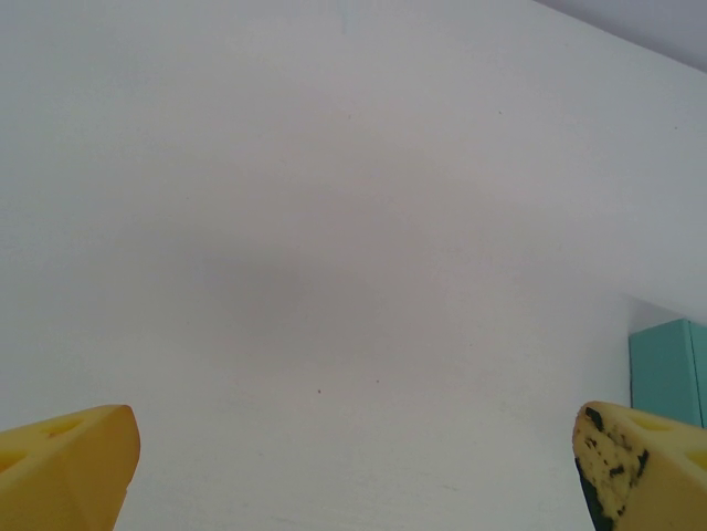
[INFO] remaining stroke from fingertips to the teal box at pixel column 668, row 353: 149 mm
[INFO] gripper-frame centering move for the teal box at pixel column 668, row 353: 193 mm right, 94 mm down
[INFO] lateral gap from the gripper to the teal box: 193 mm right
